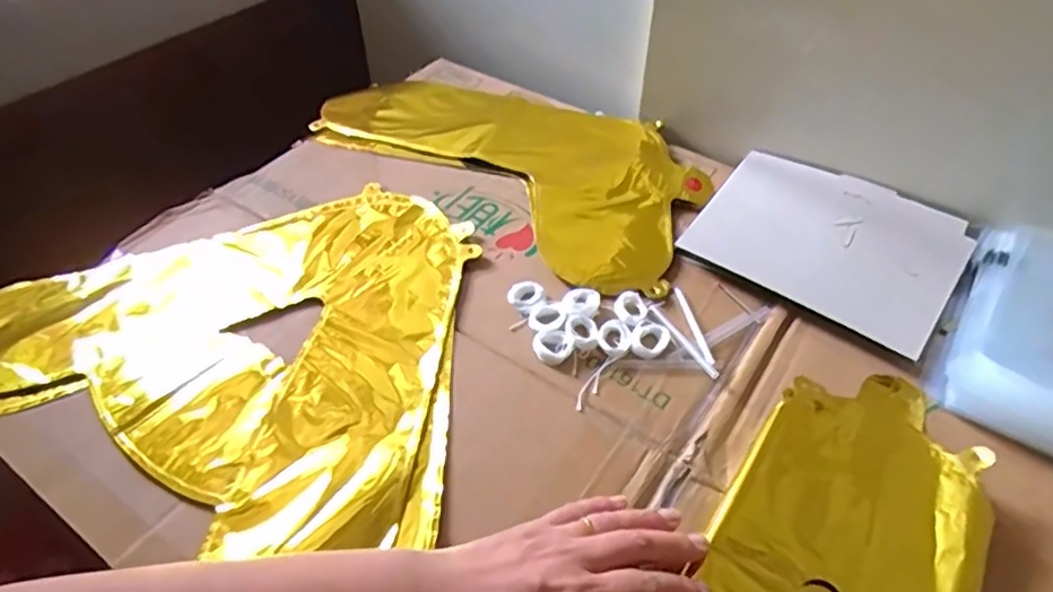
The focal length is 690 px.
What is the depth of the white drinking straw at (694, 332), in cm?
51.0
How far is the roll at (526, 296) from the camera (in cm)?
52.6
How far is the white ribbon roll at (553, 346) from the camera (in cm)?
49.0
